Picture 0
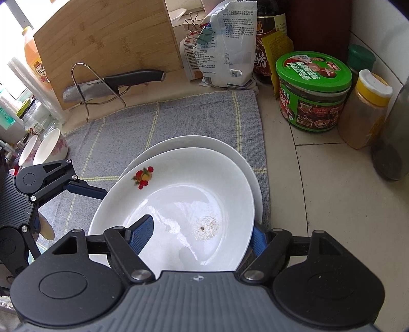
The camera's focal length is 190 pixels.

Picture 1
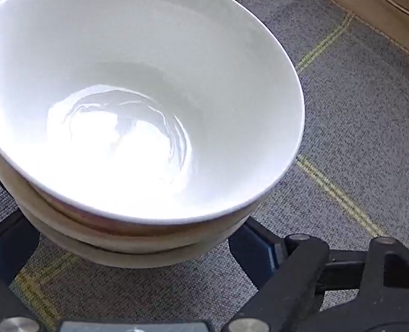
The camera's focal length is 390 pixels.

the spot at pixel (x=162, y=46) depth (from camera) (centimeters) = 15.0
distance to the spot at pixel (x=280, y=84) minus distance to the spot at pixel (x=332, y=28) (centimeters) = -16.4
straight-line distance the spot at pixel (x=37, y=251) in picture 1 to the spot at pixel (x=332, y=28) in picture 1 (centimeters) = 26.9
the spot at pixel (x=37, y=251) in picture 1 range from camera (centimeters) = 17.1
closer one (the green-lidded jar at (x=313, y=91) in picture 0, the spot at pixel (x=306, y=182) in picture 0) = green-lidded jar at (x=313, y=91) in picture 0
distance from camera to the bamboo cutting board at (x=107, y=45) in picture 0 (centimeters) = 28.2
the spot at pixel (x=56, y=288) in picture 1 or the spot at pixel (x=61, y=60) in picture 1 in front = spot at pixel (x=61, y=60) in picture 1
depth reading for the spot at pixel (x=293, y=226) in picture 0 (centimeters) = 18.2
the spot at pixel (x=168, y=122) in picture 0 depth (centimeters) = 31.2
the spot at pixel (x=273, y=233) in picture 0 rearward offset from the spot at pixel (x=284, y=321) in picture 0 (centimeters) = 6.1
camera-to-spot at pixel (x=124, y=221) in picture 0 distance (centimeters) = 18.6
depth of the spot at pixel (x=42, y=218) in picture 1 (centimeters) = 9.6
